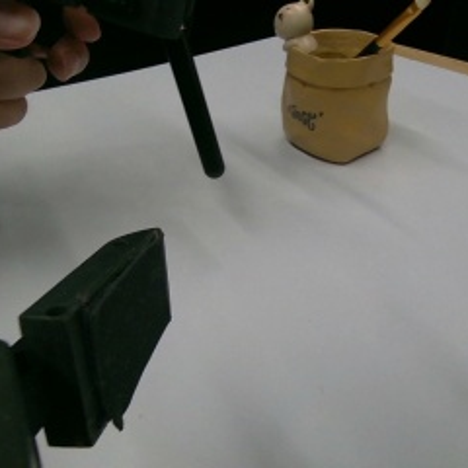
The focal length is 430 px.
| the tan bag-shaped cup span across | 0.075 metres. |
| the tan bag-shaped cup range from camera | 0.280 metres. |
